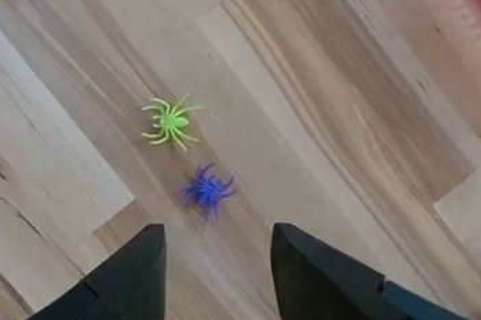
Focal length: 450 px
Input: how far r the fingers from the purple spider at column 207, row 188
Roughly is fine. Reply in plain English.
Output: Around 148 millimetres to the purple spider at column 207, row 188.
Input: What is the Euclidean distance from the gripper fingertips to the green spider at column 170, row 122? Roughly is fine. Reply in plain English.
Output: Roughly 153 millimetres.
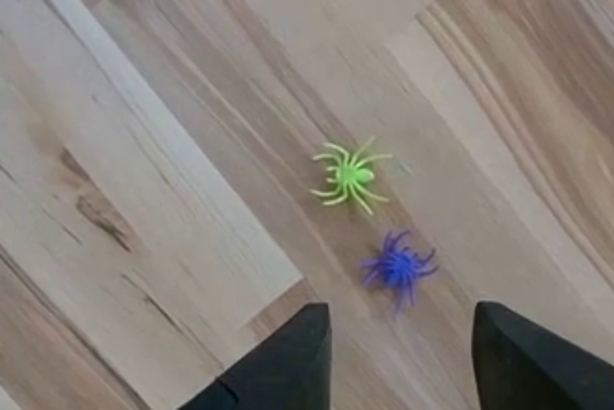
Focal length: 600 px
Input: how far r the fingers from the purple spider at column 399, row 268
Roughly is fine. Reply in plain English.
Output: Around 149 millimetres to the purple spider at column 399, row 268.
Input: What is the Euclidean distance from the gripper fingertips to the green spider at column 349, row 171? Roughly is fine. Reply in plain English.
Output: Roughly 154 millimetres.
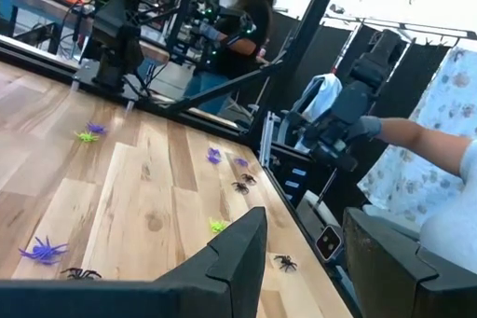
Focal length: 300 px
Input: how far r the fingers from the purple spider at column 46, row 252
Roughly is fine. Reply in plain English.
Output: Around 281 millimetres to the purple spider at column 46, row 252.
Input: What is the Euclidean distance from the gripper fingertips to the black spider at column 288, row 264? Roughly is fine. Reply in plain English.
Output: Roughly 343 millimetres.
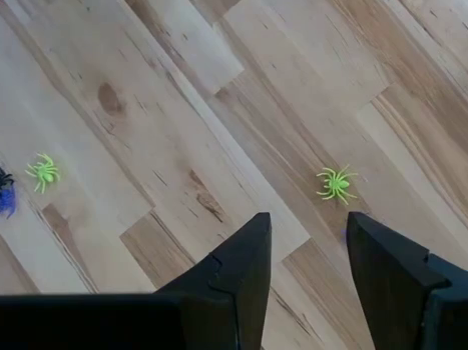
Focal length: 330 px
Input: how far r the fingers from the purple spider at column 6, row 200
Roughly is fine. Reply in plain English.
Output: Around 320 millimetres to the purple spider at column 6, row 200.
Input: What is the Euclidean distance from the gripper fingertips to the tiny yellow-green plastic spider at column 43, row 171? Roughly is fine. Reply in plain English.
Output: Roughly 290 millimetres.
